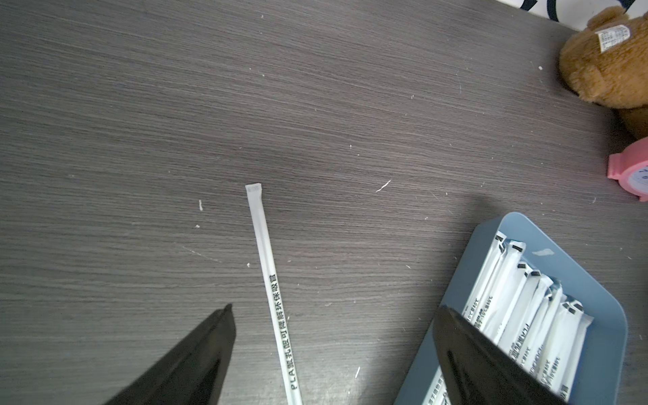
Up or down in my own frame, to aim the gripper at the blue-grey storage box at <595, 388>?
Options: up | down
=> down
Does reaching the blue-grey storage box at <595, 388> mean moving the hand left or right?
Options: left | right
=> right
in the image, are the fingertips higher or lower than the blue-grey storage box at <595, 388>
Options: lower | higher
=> higher
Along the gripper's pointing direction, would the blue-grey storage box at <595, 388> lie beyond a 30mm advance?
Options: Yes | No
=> Yes
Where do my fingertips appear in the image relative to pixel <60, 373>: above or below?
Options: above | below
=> above
